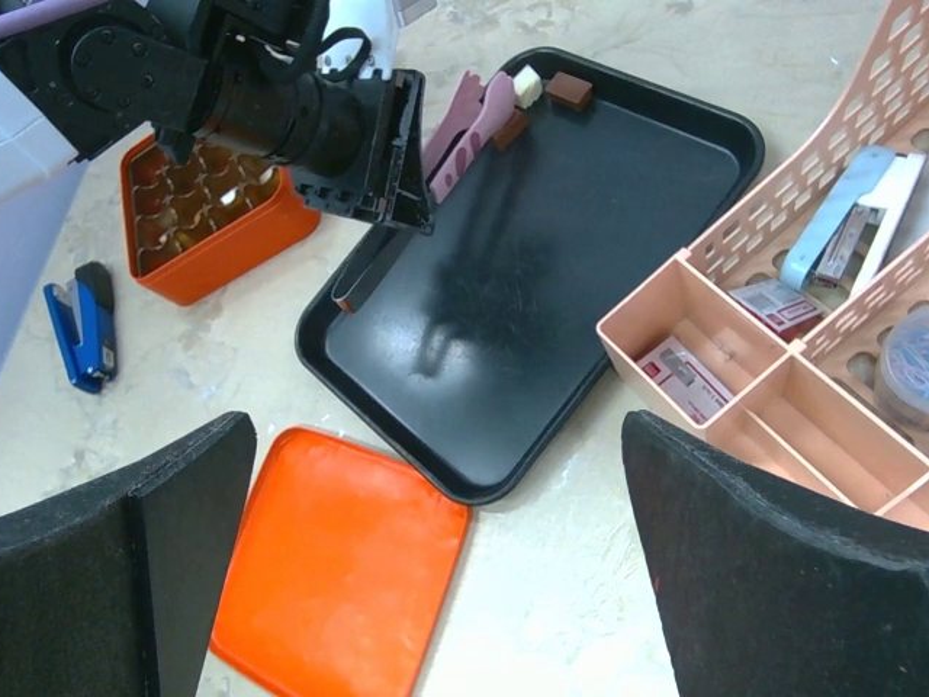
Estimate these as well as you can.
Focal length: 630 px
- What are the components, in metres, of the vector that starts at the fingertips and ends at the orange lid? Use camera axes x right, y forward, z up.
= (-0.068, 0.329, -0.117)
